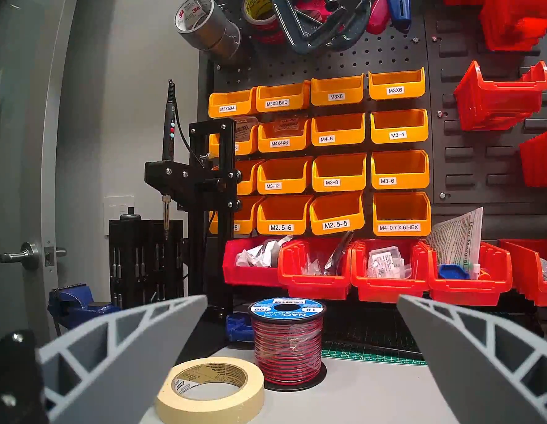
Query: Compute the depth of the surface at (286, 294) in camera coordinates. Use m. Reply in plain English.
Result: Close to 0.514 m.
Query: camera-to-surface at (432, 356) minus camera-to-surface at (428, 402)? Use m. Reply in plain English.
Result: Just about -0.196 m.
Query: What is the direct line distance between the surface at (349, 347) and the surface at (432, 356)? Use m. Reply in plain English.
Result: Around 0.384 m.
